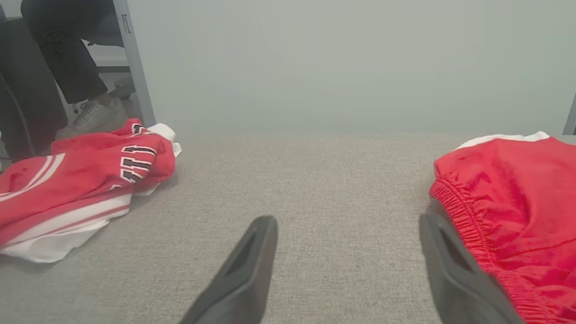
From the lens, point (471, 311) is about 6.5cm away.
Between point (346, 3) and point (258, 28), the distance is 17.7cm.
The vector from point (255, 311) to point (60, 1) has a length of 174.1cm.
